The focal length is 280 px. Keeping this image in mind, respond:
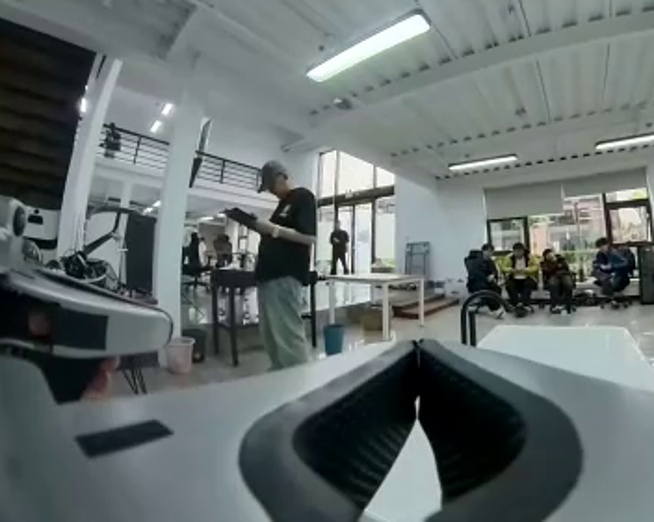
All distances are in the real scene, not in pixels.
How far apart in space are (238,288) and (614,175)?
6.143m

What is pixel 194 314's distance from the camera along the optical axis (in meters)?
3.119

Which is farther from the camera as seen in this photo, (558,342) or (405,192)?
(405,192)

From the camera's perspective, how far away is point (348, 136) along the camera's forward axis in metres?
4.244

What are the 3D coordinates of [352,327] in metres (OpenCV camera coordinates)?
(0.352, 1.013, 4.318)

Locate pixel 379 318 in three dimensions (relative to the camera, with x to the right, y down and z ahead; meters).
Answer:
(0.740, 0.853, 4.101)

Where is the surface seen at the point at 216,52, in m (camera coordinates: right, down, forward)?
(-1.300, -2.063, 2.515)

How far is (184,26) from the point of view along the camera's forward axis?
196.3 cm

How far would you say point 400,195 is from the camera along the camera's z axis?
6.092m

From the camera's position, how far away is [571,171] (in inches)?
143.87

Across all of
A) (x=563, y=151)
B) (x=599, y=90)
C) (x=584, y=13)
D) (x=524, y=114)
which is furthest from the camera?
(x=563, y=151)

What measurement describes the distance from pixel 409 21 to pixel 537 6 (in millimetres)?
1137

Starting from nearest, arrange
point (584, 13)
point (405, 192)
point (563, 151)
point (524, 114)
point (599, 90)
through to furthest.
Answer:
point (584, 13)
point (599, 90)
point (524, 114)
point (563, 151)
point (405, 192)

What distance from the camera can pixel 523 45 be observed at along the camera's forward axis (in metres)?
1.586

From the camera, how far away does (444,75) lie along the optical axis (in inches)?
86.84

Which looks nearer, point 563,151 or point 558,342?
point 558,342

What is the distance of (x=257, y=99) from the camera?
3.142m

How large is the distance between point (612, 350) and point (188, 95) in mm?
3930

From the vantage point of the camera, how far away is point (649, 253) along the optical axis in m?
2.861

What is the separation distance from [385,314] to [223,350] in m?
1.919

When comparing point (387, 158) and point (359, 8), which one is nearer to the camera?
point (359, 8)

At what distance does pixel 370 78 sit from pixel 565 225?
168.42 inches

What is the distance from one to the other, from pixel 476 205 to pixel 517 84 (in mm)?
2958
